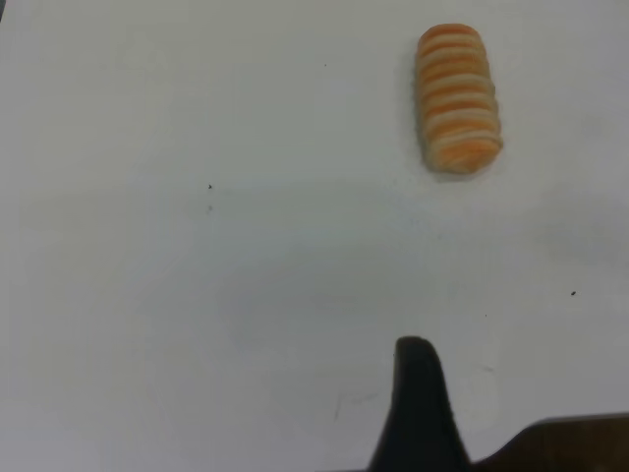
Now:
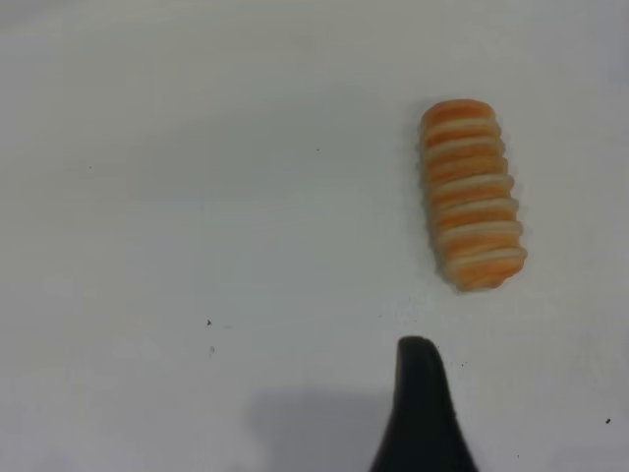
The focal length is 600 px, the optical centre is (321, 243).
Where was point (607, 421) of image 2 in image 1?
[572, 294]
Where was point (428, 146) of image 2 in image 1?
[421, 57]
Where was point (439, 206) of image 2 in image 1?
[428, 101]
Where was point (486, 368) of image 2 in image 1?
[461, 241]
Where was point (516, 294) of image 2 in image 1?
[492, 185]
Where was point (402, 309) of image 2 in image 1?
[388, 190]
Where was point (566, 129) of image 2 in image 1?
[543, 64]
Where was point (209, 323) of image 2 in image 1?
[211, 188]
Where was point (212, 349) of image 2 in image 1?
[211, 209]
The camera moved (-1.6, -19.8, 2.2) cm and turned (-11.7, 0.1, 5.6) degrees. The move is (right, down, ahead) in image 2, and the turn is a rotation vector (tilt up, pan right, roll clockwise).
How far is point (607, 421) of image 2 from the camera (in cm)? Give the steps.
In image 1: (572, 294)
Lens distortion: small
Corrected for the turn = (572, 294) rotated by (11.7, -0.1, -5.6) degrees = (570, 146)
Disparity in y = 146 - 421 = -275 px
Pixels from centre = 146 - 243 = -97 px
Depth = (focal length · move down - pixels from centre · move ahead) / disparity = (600 · (-19.8) - (-97) · 2.2) / (-275) = (-11880 - (-213.4)) / (-275) = -11666.6 / (-275) = 42.4 cm
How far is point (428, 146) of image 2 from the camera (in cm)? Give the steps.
In image 1: (421, 57)
Lens distortion: small
Corrected for the turn = (421, 57) rotated by (11.7, -0.1, -5.6) degrees = (402, -98)
Disparity in y = -98 - 146 = -244 px
Pixels from centre = -98 - 243 = -341 px
Depth = (focal length · move down - pixels from centre · move ahead) / disparity = (600 · (-19.8) - (-341) · 2.2) / (-244) = (-11880 - (-750.2)) / (-244) = -11129.8 / (-244) = 45.6 cm
